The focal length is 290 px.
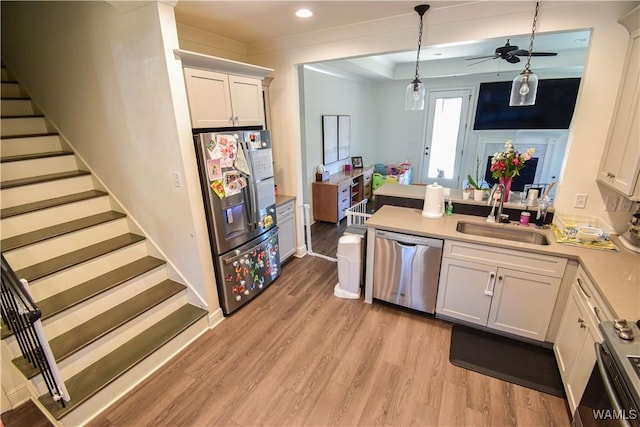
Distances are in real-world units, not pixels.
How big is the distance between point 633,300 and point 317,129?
4.27 metres

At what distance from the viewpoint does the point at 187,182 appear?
2.15 meters

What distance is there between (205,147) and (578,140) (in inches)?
109

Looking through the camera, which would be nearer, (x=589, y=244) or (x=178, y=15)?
(x=589, y=244)

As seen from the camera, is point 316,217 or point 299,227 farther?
point 316,217

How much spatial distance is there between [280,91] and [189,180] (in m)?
1.66

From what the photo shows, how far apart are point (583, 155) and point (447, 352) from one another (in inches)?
70.8

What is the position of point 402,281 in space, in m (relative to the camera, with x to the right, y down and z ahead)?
(0.74, 0.61, 2.55)

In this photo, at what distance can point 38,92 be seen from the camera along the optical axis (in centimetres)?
280

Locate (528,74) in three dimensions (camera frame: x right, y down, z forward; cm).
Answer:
(142, -94, 194)

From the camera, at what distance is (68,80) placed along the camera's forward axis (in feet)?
8.11

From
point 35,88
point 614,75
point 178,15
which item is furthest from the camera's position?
point 35,88

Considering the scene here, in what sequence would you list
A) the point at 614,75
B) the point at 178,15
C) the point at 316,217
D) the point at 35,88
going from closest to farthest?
the point at 614,75, the point at 178,15, the point at 35,88, the point at 316,217

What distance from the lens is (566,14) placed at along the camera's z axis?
6.46 feet

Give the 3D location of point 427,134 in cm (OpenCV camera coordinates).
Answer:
(242, -178, 644)

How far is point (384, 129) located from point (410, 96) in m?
4.76

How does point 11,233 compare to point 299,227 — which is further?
point 299,227

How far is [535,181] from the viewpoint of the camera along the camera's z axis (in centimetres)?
575

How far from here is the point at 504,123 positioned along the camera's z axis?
5500mm

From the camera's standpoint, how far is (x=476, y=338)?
2.34 meters

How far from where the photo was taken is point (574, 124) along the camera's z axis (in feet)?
6.94

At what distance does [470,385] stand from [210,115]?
2.72 m

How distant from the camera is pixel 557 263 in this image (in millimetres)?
1950
